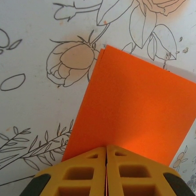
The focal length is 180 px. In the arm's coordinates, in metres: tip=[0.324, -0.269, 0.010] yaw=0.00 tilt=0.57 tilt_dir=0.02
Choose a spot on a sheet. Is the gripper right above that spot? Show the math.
Sheet: pixel (140, 102)
Spot straight below the gripper: (105, 153)
Offset right in the picture ≈ 0.020 m
Offset up in the picture ≈ 0.026 m
Picture right, in the arm's axes = (cos(yaw), sin(yaw)) = (cos(0.00), sin(0.00)) = (1.000, 0.000)
Picture up, in the arm's axes = (-sin(yaw), cos(yaw)) = (0.000, 1.000)
Move = offset right × picture right + offset up × picture up = 0.020 × (1.000, 0.000) + 0.026 × (0.000, 1.000) = (0.020, 0.026) m
Goal = tip + move = (0.324, -0.269) + (0.020, 0.026) = (0.344, -0.243) m
Distance to move = √(0.020² + 0.026²) = 0.033 m
Lined up (within 0.02 m)? 0.033 ≥ 0.02, so no
